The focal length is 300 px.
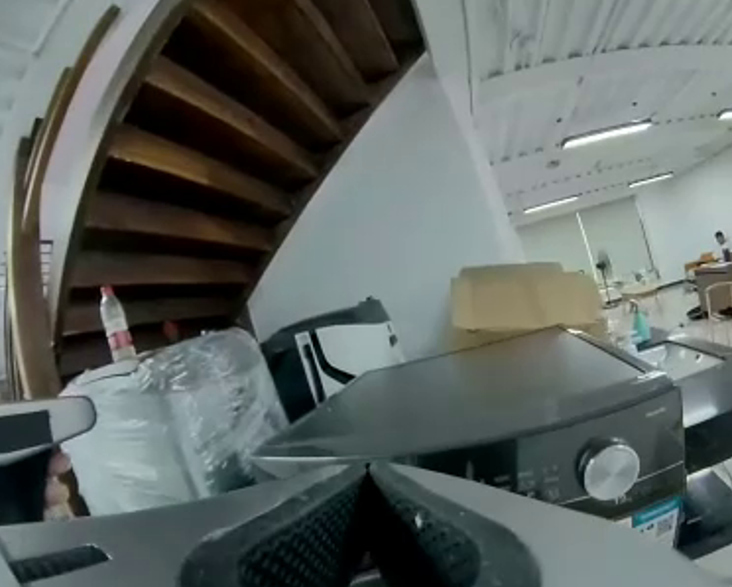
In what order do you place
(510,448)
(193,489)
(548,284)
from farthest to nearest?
(548,284)
(193,489)
(510,448)

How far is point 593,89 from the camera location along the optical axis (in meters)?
2.165

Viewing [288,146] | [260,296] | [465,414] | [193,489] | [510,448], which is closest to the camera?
[510,448]

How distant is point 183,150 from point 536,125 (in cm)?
328.2

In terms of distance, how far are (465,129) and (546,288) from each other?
3.939 ft

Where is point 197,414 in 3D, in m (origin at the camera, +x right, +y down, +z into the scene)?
(-0.405, 0.284, 0.621)

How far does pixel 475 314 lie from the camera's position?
3.339 feet

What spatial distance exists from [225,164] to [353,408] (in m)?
1.327

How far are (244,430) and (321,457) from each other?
48.2 centimetres

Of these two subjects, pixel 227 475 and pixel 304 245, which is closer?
pixel 227 475

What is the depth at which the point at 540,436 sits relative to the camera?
255 mm

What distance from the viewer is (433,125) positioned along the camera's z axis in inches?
63.81

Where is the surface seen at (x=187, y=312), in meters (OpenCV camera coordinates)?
(-1.083, 0.099, 1.652)

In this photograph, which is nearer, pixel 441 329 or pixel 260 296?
pixel 441 329

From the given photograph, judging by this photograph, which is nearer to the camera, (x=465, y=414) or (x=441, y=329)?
(x=465, y=414)

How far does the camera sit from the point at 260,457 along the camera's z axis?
1.278 feet

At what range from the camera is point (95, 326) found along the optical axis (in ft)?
3.659

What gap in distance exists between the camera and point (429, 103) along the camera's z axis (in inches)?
63.71

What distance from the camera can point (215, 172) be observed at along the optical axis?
1.249 m

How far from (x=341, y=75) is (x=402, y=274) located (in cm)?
112.3

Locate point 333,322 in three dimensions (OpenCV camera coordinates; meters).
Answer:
(-0.145, 0.127, 1.317)

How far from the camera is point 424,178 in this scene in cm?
164.8

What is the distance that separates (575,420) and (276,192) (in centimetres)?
179.9
